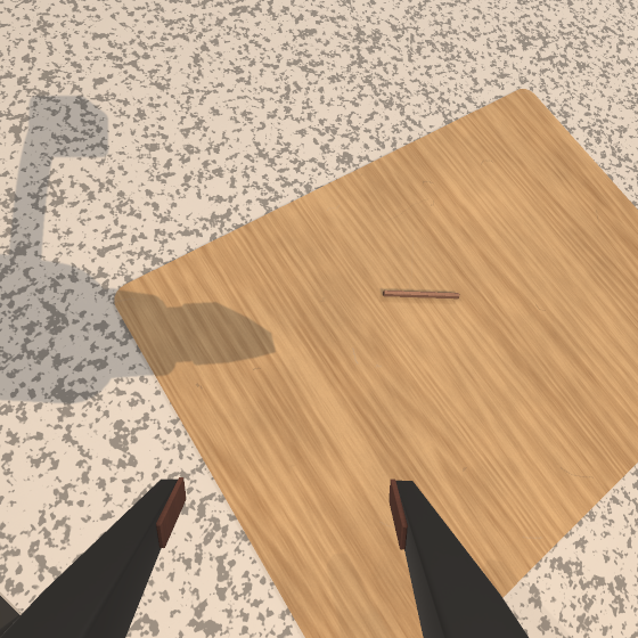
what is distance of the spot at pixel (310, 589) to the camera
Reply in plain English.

Approximately 20.0 cm.

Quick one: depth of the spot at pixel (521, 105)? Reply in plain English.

Looks like 32.2 cm.

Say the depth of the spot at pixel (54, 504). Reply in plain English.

The camera is 19.6 cm from the spot at pixel (54, 504).

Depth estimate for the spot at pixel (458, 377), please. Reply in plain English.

Looks like 24.5 cm.

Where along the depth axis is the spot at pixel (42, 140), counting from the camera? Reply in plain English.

Estimated at 25.3 cm.

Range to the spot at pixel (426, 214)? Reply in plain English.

It's about 27.7 cm away.

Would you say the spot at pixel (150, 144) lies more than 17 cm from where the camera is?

Yep

